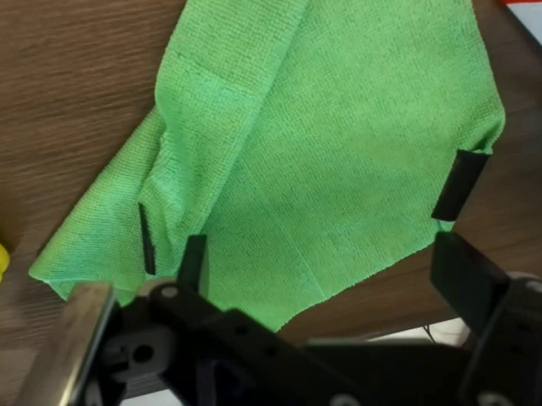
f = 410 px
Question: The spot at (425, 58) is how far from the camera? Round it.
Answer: 24 centimeters.

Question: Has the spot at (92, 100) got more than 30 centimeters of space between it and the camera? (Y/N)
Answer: N.

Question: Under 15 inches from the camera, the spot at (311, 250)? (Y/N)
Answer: Y.

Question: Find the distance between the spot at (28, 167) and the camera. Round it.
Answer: 24 centimeters.

